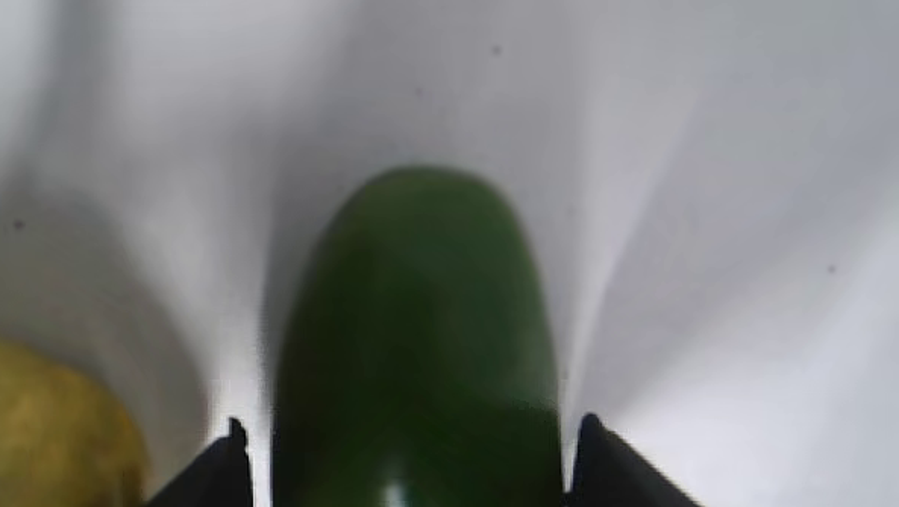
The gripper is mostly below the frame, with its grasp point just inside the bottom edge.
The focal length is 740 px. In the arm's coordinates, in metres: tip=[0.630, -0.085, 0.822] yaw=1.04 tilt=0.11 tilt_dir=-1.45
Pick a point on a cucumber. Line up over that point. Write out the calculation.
Cucumber: pixel (416, 369)
Where the gripper would land: (410, 484)
Offset right in the picture ≈ 0.002 m
Offset up in the picture ≈ 0.023 m
Picture right, in the arm's axes = (cos(yaw), sin(yaw)) = (cos(1.04), sin(1.04)) = (0.506, 0.862)
Picture up, in the arm's axes = (-sin(yaw), cos(yaw)) = (-0.862, 0.506)
Move = offset right · picture right + offset up · picture up = 0.002 · (0.506, 0.862) + 0.023 · (-0.862, 0.506) = (-0.019, 0.013) m
Target = tip + move = (0.630, -0.085) + (-0.019, 0.013) = (0.611, -0.072) m
Length of the move = √((-0.019)² + 0.013²) = 0.023 m
Lined up already (within 0.02 m)? 0.023 ≥ 0.02, so no
